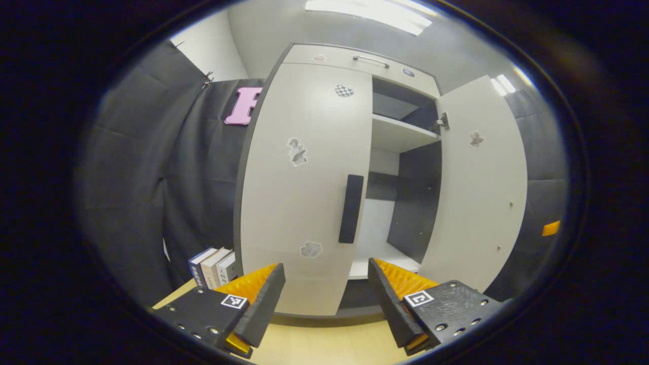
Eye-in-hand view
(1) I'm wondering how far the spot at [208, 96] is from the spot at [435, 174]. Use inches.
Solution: 53.8 inches.
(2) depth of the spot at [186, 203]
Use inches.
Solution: 26.4 inches.
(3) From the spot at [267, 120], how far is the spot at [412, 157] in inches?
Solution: 21.3 inches.
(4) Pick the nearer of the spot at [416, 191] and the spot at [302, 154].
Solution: The spot at [302, 154].
